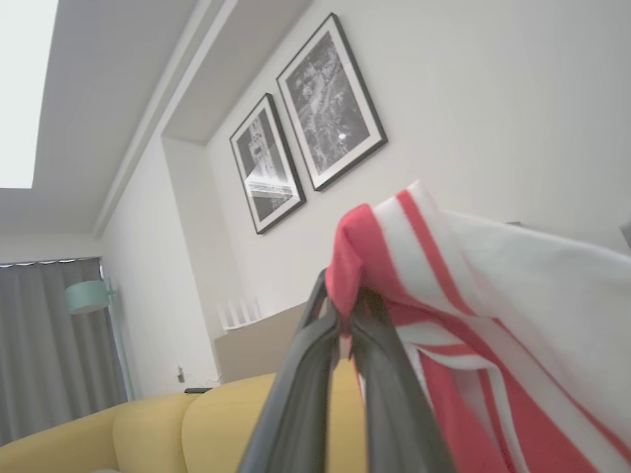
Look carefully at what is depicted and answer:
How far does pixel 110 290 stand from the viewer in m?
2.753

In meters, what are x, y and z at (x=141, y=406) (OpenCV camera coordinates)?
(-0.951, 0.932, 1.766)

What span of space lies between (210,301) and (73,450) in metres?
1.286

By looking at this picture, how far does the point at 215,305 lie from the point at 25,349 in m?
2.019

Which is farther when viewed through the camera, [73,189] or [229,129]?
[73,189]

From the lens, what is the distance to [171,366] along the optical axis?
2.064 meters

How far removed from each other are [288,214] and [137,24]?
117.8 cm

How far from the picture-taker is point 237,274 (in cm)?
191.6

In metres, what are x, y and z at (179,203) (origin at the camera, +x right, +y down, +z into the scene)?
(-0.765, -0.182, 1.882)

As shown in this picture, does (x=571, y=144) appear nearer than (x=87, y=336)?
Yes

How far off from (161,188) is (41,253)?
69.45 inches

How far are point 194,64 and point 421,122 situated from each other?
1238 mm

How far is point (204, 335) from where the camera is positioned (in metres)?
1.707

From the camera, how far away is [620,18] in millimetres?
717

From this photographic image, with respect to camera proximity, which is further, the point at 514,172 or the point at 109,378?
the point at 109,378

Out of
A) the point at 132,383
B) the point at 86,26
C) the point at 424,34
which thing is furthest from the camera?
the point at 132,383

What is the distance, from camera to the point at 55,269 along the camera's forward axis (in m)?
2.961

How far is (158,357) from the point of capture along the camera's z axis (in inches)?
87.42

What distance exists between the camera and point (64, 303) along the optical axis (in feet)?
9.485

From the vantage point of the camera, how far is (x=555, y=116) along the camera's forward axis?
0.823 m

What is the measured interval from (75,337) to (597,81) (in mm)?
3697

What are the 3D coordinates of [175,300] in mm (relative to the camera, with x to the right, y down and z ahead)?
(-827, 383, 1957)

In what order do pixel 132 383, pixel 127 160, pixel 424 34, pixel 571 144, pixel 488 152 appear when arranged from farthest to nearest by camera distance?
pixel 132 383, pixel 127 160, pixel 424 34, pixel 488 152, pixel 571 144
